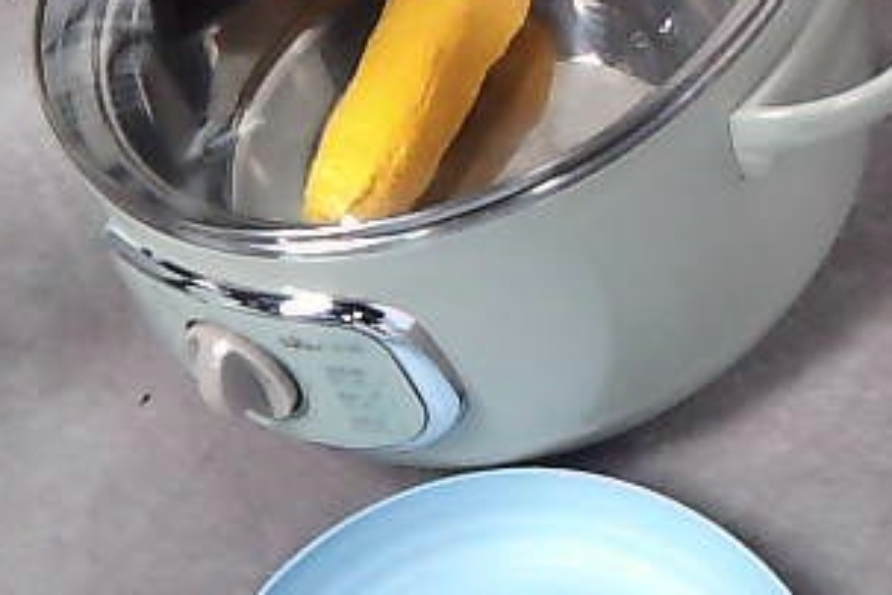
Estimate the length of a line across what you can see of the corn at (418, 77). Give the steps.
Physical span ≈ 4.0 cm
Endpoints: (366, 49), (475, 107)
Span in pixels = √((475 - 366)² + (107 - 49)²) = 123 px
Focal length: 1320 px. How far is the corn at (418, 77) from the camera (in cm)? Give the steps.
Depth = focal length × physical span / span in pixels = 1320 × 4.0 / 123 = 42.9 cm
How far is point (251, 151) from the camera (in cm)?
47.4
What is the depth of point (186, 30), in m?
0.419
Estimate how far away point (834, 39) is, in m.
0.344
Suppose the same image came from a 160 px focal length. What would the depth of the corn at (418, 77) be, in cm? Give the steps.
Depth = focal length × physical span / span in pixels = 160 × 4.0 / 123 = 5.2 cm
